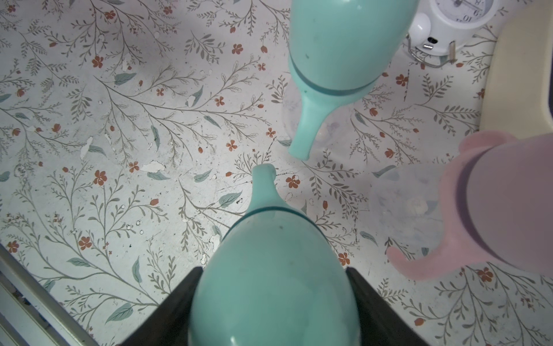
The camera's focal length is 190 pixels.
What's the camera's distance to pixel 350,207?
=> 24.3 cm or so.
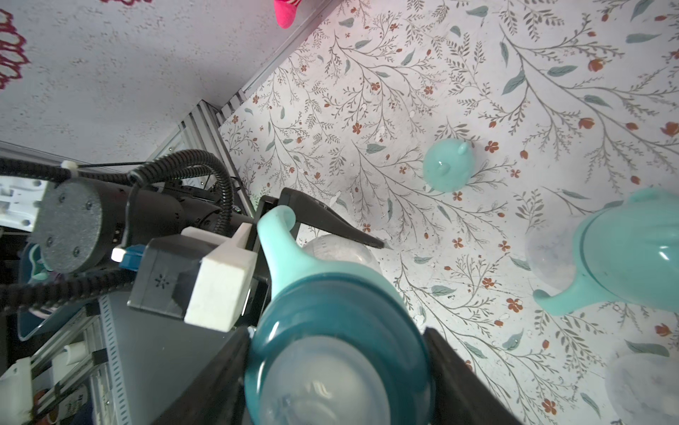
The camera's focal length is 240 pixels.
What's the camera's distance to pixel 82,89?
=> 45.0 cm or so.
